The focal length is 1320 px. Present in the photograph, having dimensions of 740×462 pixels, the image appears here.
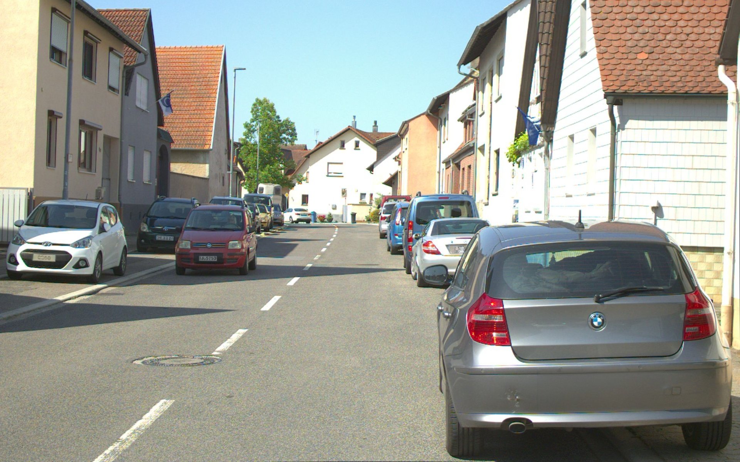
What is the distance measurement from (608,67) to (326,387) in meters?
13.6

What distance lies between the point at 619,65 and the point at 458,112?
49411 mm

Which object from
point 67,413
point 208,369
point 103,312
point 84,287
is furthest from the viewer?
point 84,287

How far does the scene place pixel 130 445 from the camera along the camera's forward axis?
8.54 metres

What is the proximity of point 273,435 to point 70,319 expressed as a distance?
915cm

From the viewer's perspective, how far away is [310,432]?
29.8 feet

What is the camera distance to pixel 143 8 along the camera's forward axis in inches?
2071

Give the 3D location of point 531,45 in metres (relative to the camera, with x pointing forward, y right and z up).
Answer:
(39.09, 4.84, 5.33)

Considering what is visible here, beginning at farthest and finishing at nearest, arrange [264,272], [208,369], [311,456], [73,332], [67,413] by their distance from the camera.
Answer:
[264,272], [73,332], [208,369], [67,413], [311,456]

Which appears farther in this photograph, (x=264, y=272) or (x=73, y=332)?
(x=264, y=272)

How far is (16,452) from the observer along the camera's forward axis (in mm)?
8369

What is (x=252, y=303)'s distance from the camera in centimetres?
2047

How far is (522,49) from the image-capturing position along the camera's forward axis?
3912cm

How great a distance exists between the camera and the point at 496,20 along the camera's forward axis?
3910cm

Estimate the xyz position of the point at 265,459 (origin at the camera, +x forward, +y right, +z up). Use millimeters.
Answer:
(8104, -628, -1423)

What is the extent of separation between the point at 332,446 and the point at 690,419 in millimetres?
2347

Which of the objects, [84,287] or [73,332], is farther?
[84,287]

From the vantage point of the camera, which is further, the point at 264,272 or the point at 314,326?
the point at 264,272

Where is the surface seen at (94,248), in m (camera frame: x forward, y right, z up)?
(24.14, -4.99, -0.40)

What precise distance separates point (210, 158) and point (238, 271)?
48.6m

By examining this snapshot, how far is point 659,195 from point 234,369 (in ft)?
33.9

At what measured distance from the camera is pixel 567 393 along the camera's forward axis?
737 centimetres

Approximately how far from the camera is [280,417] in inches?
383
